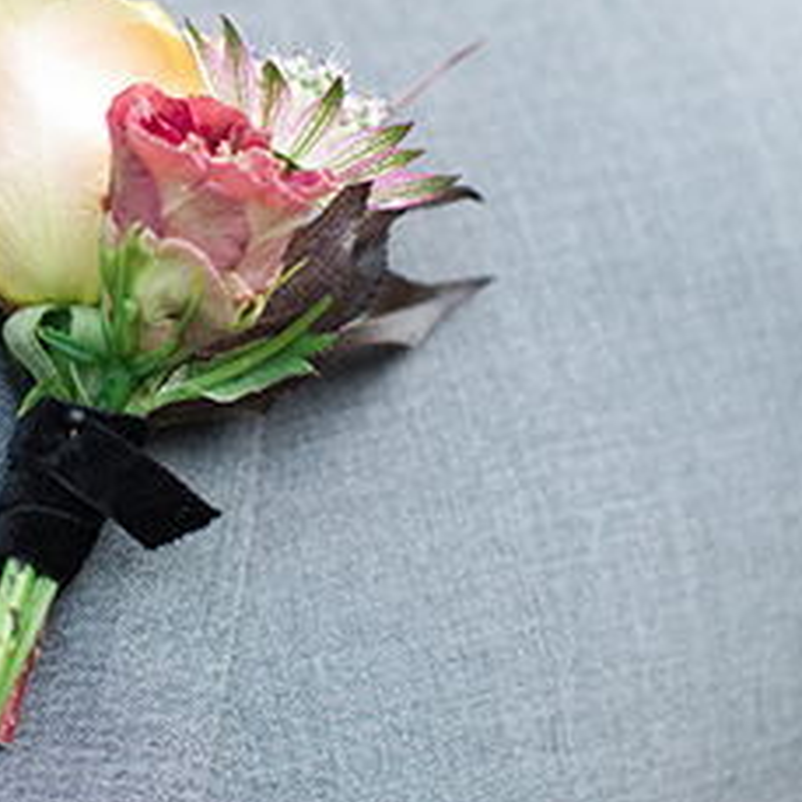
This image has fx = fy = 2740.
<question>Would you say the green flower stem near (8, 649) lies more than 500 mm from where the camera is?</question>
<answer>no</answer>
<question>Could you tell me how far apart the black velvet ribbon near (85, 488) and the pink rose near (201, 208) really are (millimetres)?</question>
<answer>approximately 43 mm</answer>
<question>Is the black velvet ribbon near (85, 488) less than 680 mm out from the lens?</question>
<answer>yes</answer>
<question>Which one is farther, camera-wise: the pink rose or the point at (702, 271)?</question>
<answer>the point at (702, 271)</answer>
